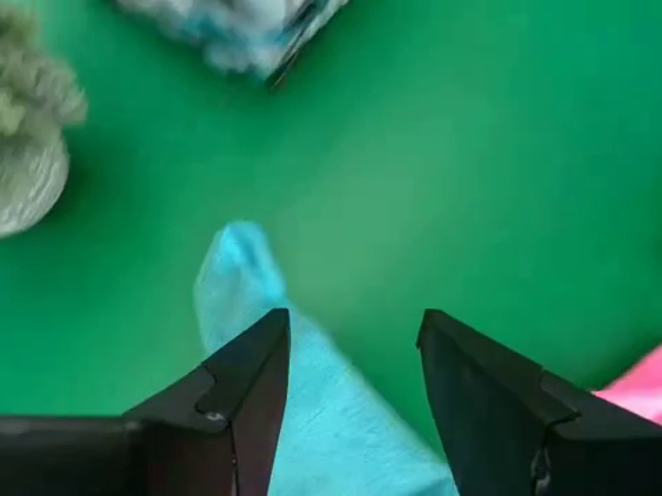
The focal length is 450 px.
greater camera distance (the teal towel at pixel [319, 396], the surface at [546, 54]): The surface at [546, 54].
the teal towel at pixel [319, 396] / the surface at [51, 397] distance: 16.1 cm.
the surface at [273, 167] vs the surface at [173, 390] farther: The surface at [273, 167].
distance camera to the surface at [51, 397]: 25.5 cm.
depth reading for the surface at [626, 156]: 31.3 cm.
